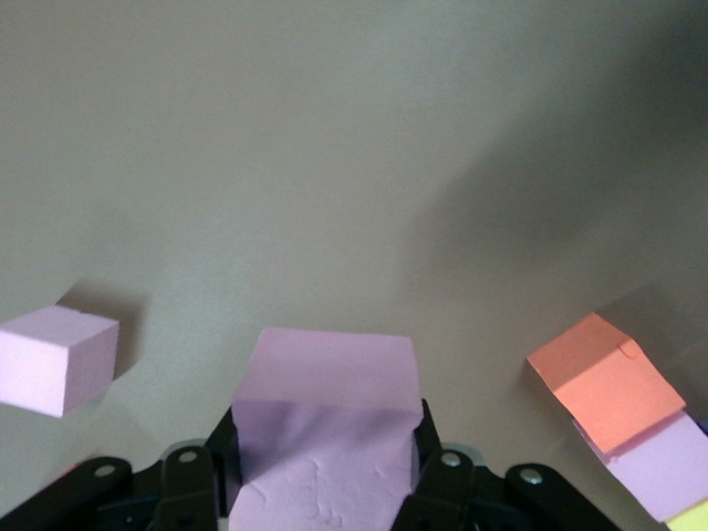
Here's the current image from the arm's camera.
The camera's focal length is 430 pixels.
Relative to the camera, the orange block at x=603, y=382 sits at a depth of 27.9 cm.
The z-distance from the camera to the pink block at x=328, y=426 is 13.3 cm.
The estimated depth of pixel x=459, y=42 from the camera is 29.5 cm.
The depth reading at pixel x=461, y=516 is 8.7 cm.
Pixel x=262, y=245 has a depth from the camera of 34.1 cm.
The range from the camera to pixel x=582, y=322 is 32.7 cm.
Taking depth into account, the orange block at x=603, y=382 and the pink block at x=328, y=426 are 22.5 cm apart.
